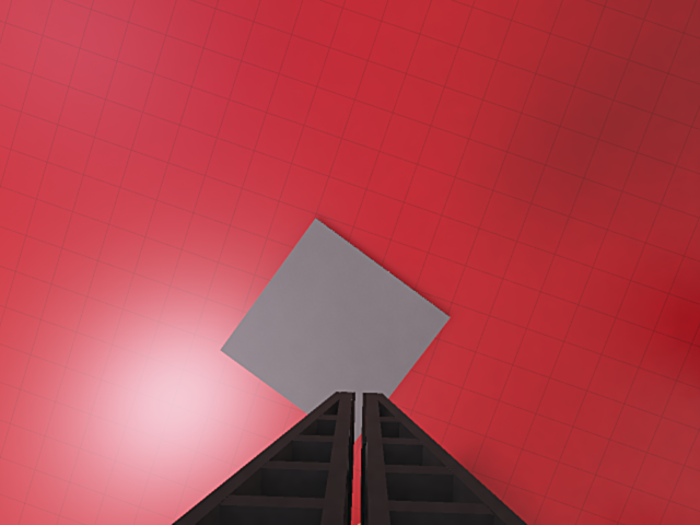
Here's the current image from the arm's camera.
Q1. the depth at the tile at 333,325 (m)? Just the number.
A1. 0.271

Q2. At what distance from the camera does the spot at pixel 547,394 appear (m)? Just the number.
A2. 0.272

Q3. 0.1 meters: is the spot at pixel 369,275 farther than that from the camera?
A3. Yes

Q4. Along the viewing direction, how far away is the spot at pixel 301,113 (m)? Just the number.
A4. 0.266

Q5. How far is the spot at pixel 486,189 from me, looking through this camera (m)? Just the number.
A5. 0.265

